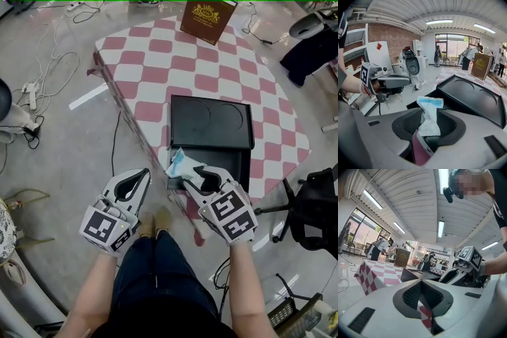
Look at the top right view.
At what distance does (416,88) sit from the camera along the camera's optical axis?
5.375ft

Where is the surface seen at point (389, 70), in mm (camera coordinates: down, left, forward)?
(-438, 1059, 1395)

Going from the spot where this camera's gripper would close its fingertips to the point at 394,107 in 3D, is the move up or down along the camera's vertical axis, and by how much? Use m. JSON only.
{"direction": "down", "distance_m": 0.558}

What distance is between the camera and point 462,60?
4.262 ft

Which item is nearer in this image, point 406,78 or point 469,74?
point 406,78

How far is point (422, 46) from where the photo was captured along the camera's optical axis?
10.993 feet

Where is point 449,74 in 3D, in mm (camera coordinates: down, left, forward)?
(-96, -246, 410)

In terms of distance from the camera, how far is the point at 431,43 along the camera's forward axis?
3200 millimetres

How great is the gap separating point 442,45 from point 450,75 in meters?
4.27

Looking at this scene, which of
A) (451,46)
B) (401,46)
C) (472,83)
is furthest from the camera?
(451,46)

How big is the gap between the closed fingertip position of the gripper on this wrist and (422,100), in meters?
0.03

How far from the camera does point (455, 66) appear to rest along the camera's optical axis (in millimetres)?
3198

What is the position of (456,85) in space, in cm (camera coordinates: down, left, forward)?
(0.4, -12.7, 16.2)

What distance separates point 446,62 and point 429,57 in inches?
56.43

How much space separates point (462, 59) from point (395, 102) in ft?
8.50

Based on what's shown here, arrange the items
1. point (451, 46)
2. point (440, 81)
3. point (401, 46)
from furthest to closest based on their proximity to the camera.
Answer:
1. point (451, 46)
2. point (401, 46)
3. point (440, 81)

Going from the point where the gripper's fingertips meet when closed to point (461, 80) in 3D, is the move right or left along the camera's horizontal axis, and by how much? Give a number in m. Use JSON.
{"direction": "right", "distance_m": 0.168}

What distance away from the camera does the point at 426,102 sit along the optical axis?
0.13 m

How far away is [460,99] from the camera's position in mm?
111

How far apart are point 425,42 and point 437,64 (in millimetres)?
2133

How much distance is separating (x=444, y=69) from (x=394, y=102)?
153.1cm

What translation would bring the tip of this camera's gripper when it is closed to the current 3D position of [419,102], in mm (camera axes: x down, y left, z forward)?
(0, 15, 26)

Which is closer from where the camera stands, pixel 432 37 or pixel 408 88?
pixel 408 88

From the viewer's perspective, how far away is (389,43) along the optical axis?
1.54m

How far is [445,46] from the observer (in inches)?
121.32

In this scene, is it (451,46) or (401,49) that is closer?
(401,49)

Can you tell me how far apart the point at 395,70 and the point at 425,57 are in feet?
8.24
